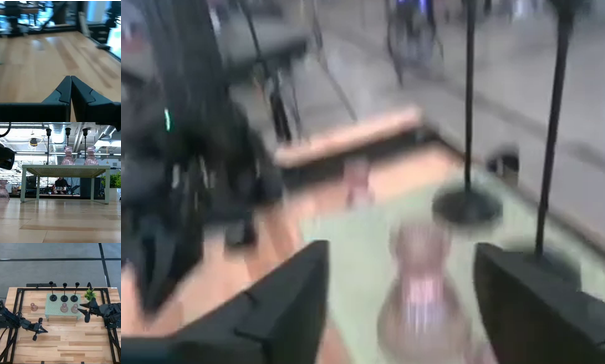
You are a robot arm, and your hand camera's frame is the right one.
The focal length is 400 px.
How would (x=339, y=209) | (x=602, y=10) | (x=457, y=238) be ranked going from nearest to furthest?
(x=457, y=238)
(x=339, y=209)
(x=602, y=10)

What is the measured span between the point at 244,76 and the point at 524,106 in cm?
220.7

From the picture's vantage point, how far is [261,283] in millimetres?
78

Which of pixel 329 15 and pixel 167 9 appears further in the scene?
pixel 329 15

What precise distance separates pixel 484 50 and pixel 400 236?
3893mm

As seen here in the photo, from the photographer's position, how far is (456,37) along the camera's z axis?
4.11 m

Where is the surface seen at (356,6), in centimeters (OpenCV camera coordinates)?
(-7.4, -203.7, 474.9)

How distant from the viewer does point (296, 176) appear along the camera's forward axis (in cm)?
73.7

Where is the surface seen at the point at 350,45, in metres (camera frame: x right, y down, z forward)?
(-0.132, -1.434, 4.293)

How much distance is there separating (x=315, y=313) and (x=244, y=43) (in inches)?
43.16

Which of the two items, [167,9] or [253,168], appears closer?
[167,9]

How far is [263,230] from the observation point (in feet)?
2.10

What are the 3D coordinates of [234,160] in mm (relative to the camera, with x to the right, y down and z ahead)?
(-201, -34, 636)

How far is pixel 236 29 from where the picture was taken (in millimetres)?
1135

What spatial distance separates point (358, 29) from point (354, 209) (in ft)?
14.86

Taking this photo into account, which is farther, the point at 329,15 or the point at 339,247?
the point at 329,15

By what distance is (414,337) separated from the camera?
26.9cm

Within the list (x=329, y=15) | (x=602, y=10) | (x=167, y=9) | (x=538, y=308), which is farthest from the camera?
(x=329, y=15)

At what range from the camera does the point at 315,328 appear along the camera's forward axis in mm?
89

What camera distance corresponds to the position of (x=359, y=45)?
167.17 inches

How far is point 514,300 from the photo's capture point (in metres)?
0.08

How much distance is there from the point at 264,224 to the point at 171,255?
271 mm

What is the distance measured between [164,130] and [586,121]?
259.6cm
